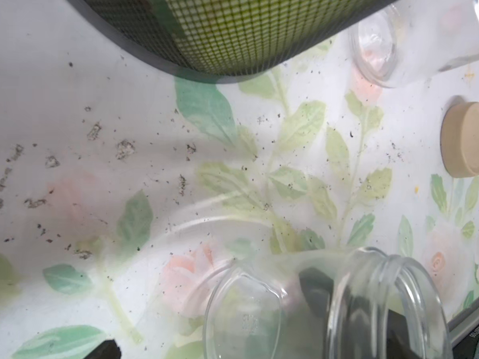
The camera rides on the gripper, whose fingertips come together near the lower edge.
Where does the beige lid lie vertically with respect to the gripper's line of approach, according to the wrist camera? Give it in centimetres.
up 2.8

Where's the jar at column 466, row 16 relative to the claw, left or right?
right

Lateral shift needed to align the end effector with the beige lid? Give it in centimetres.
right 24.1

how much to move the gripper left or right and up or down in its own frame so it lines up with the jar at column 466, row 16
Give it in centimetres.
right 13.2 and up 11.1

